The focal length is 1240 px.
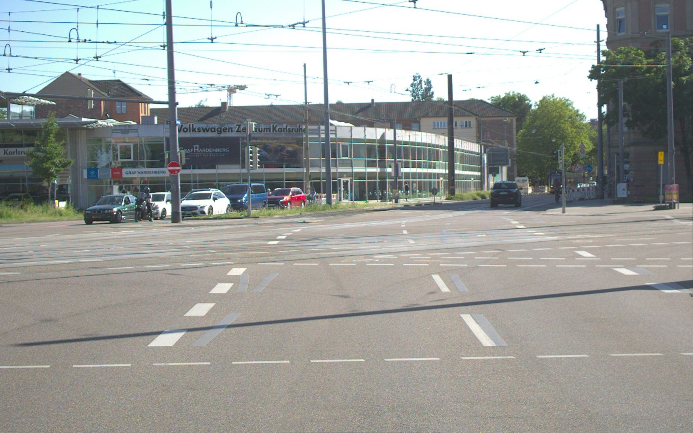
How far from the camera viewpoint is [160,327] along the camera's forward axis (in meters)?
14.2

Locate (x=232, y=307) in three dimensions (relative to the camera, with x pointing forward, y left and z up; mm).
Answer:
(16303, 1466, -1245)

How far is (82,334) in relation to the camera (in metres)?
13.5

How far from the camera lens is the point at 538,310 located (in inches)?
621

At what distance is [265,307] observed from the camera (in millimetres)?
16336

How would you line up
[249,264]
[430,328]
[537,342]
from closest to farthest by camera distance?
[537,342] → [430,328] → [249,264]

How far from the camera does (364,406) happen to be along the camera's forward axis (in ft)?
29.2

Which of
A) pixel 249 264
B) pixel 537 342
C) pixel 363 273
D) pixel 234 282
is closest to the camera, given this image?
pixel 537 342

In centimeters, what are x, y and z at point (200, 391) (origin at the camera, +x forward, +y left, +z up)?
(955, 111, -138)

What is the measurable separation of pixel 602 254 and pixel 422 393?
17.1 metres

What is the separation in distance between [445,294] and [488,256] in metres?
7.72

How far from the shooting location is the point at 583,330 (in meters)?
13.8

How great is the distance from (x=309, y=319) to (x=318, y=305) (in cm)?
153

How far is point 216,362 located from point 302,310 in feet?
15.2

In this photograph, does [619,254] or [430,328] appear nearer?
[430,328]

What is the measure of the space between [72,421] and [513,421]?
9.76 feet

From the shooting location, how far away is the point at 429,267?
22.8m

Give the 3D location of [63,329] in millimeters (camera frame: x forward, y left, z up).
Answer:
(13916, 3157, -1311)

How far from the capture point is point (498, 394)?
944cm

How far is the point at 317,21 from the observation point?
31.0 meters

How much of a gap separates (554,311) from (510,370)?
5.15 meters

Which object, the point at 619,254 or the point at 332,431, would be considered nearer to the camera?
the point at 332,431

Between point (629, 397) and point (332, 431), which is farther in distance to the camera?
point (629, 397)
